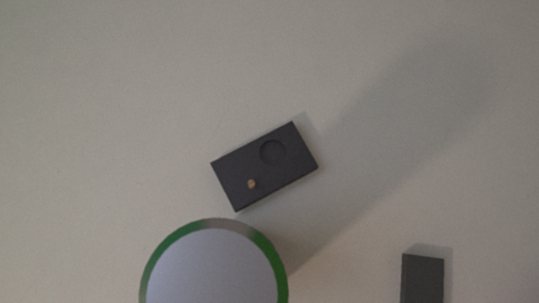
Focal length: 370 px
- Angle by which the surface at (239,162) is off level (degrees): 0
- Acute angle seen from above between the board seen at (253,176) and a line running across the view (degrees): 28
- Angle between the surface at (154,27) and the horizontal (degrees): 0
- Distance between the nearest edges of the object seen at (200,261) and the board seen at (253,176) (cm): 1.0
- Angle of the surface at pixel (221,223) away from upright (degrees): 45
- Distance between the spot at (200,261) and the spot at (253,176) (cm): 13.2
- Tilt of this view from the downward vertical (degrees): 13
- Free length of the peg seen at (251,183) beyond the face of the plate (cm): 1.0
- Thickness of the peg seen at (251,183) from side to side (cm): 0.5
